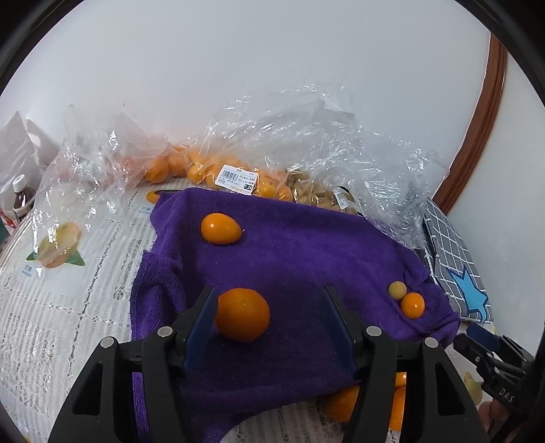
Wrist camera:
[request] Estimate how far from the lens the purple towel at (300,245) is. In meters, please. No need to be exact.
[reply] 0.26
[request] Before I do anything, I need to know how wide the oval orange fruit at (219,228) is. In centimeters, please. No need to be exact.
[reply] 4
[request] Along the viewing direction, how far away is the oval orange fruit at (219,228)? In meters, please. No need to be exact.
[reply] 0.20
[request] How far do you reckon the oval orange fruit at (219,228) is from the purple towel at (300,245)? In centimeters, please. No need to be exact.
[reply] 10
